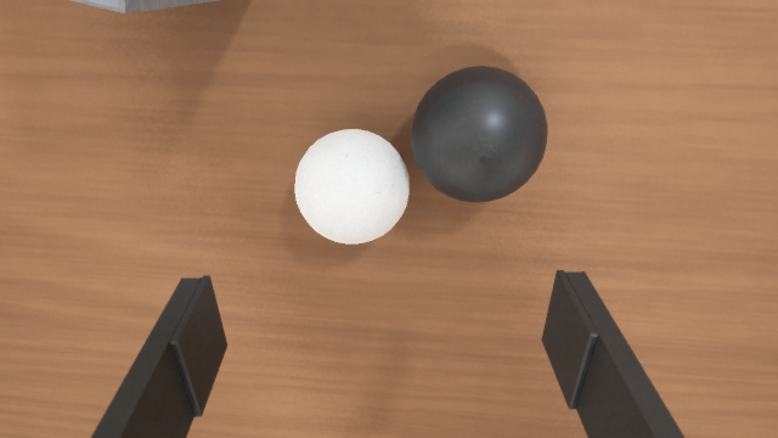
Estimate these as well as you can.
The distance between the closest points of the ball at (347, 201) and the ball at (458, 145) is 0.005 metres.
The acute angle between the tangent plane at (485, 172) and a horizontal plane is 11 deg.
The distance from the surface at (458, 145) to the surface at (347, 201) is 0.038 metres.
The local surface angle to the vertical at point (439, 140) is 53 deg.
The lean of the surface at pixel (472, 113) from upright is 54 deg.
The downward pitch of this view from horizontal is 62 deg.
